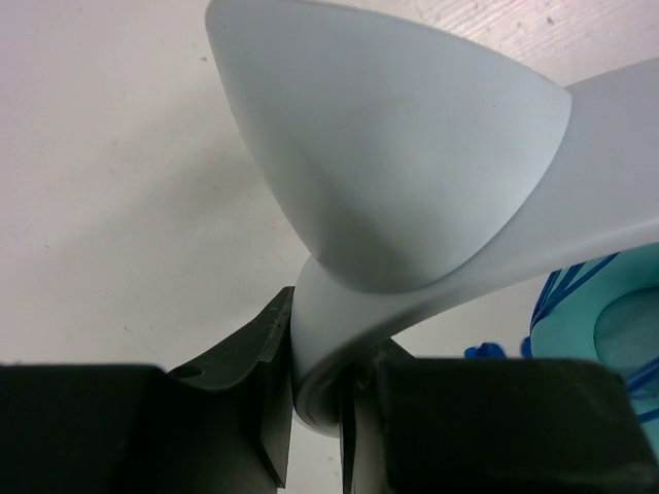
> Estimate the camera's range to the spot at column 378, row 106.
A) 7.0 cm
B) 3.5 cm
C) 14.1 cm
A
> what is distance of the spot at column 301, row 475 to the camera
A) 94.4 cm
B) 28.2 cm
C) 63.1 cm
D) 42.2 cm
D
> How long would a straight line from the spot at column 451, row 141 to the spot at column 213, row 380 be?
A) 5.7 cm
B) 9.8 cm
A
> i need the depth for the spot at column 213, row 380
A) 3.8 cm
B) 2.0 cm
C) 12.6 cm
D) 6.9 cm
D
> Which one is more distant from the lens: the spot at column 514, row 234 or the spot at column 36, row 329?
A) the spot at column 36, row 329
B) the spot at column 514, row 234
A
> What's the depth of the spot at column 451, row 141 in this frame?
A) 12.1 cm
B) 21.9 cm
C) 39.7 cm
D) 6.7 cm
D
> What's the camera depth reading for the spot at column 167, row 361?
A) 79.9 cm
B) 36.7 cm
B
